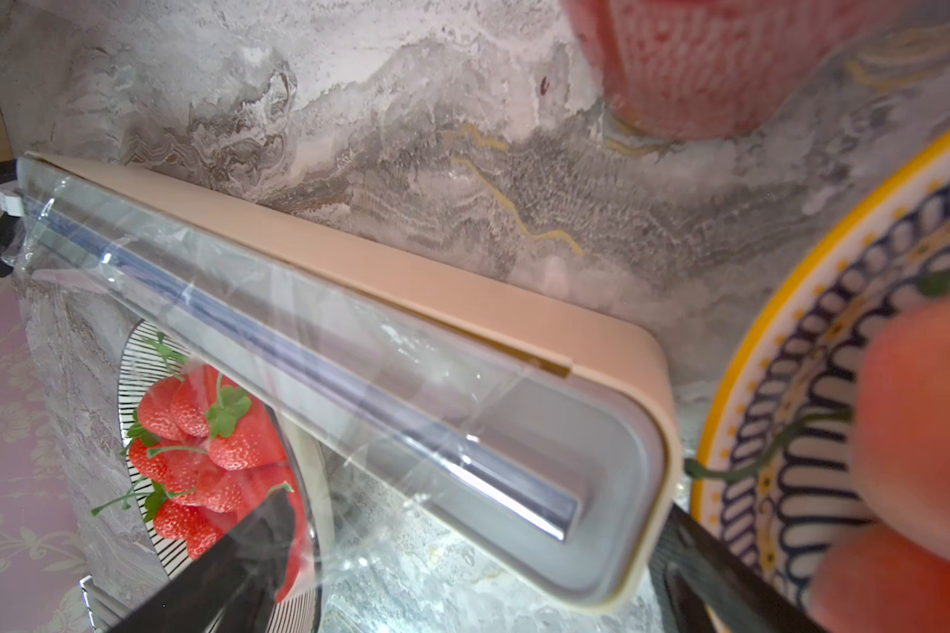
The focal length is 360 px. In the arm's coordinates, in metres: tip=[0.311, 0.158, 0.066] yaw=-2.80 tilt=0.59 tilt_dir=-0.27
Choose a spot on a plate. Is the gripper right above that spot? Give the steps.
Plate: pixel (856, 284)
Where the gripper would land: (529, 427)
Gap right in the picture ≈ 0.078 m
Gap up in the picture ≈ 0.058 m
Picture right, in the arm's axes = (cos(yaw), sin(yaw)) = (cos(-2.80), sin(-2.80)) = (-0.942, -0.335)
Picture up, in the arm's axes = (-sin(yaw), cos(yaw)) = (0.335, -0.942)
Move = gap right * picture right + gap up * picture up = 0.078 * (-0.942, -0.335) + 0.058 * (0.335, -0.942) = (-0.054, -0.081) m
New position = tip + move = (0.311, 0.158) + (-0.054, -0.081) = (0.257, 0.077) m
Distance to move = sqrt((-0.054)^2 + (-0.081)^2) = 0.097 m
Lined up (within 0.02 m)? 0.097 >= 0.02, so no
